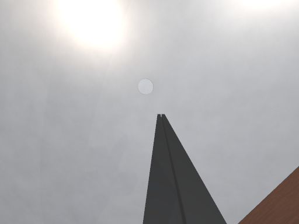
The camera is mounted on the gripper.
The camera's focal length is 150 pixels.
Along the approach vector, what's the offset from the TCP to the coin @ column 145, row 86?
Answer: 11.2 centimeters
How should I move — left/right, up/down — so the gripper aims at the coin @ column 145, row 86?
Answer: left: 1.5 centimeters, then up: 0.1 centimeters
